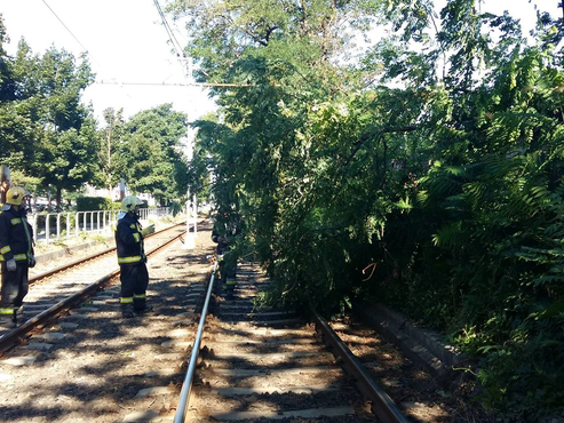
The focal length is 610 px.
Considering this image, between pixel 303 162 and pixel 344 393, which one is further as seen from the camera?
pixel 303 162

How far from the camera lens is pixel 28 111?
23094mm

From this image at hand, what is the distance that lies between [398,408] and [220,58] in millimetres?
22807

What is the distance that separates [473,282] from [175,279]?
9.31 metres

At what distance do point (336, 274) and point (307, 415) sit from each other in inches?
144

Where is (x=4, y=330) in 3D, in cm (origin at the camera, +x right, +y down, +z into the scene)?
(-380, 164, 838)

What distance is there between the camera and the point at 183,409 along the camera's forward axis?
4.78m

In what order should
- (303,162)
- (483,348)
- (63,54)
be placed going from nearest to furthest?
(483,348)
(303,162)
(63,54)

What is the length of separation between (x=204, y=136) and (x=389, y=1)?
137 inches

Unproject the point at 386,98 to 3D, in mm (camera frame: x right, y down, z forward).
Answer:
(1265, -1367, 7324)

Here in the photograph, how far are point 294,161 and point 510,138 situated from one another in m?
3.11

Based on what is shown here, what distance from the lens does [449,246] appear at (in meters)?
6.76

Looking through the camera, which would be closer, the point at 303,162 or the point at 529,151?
the point at 529,151

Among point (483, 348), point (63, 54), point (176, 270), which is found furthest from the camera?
point (63, 54)

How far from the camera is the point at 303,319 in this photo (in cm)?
916

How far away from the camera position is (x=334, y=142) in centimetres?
774

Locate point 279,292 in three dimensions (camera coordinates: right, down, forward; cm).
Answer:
(-3, 118, 889)

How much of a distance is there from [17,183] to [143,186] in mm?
16751

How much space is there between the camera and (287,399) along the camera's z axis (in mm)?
5422

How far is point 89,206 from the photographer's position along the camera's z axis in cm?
3783

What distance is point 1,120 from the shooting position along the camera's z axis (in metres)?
21.6

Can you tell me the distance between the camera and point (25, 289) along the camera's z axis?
8643 mm
